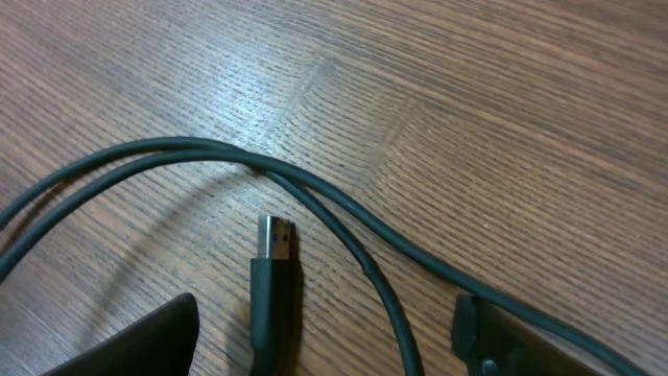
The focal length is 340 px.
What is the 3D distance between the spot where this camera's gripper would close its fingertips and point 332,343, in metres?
0.016

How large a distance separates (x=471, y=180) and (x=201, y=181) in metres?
0.092

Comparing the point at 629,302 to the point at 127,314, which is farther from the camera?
the point at 127,314

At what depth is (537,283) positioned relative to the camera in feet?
0.325

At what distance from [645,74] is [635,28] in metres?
0.017

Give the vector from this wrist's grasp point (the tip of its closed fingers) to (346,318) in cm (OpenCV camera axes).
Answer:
(0.5, 0.6, 1.0)

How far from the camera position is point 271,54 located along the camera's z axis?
0.421ft

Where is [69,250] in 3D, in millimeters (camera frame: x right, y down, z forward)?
(-96, 23, 124)

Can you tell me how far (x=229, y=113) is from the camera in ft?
0.413

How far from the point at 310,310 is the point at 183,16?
4.97 inches

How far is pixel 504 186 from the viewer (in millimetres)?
106

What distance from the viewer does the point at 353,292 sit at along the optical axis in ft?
0.348

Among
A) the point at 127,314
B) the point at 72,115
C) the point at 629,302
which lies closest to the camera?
the point at 629,302

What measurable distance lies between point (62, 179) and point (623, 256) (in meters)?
0.193

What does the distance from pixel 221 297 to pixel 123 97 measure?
89 mm

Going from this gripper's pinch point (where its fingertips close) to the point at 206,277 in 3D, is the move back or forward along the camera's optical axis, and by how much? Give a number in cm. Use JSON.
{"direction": "forward", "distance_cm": 1.9}

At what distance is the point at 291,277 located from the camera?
0.353 ft

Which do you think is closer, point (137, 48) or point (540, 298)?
point (540, 298)

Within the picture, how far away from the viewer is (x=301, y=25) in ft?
0.424

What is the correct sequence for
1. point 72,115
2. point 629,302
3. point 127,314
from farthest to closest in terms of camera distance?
1. point 72,115
2. point 127,314
3. point 629,302

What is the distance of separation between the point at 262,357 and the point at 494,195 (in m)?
0.086

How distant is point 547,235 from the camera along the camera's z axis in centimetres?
10.1

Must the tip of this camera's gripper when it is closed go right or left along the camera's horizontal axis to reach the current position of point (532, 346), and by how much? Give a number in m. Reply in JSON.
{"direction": "right", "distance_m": 0.039}

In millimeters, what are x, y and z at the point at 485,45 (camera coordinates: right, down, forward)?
(54, -49, 117)

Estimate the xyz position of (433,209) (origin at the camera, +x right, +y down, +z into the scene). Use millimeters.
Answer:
(33, 7, 108)

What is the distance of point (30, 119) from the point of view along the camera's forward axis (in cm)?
13.9

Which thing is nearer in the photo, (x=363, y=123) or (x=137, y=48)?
(x=363, y=123)
